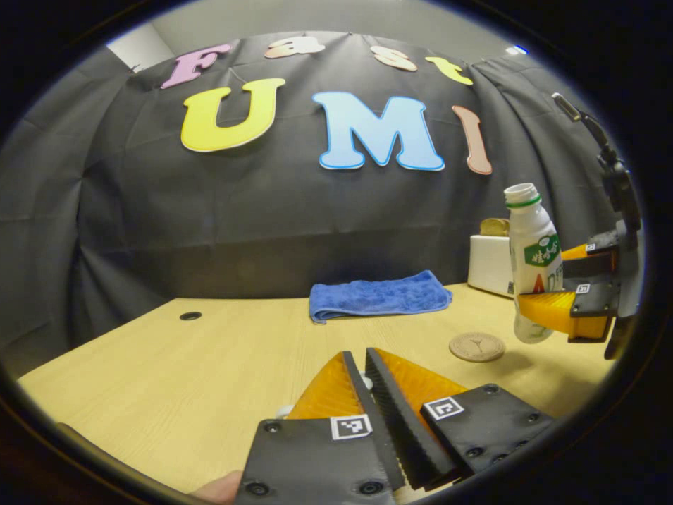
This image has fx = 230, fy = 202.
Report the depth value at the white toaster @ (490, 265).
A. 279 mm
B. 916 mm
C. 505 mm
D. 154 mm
C. 505 mm
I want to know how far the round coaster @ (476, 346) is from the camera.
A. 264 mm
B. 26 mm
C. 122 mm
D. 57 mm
A. 264 mm
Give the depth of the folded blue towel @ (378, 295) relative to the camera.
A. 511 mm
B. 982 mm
A. 511 mm
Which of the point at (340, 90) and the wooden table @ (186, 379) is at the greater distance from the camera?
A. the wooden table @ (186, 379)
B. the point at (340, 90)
B. the point at (340, 90)
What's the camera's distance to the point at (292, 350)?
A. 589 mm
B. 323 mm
B. 323 mm
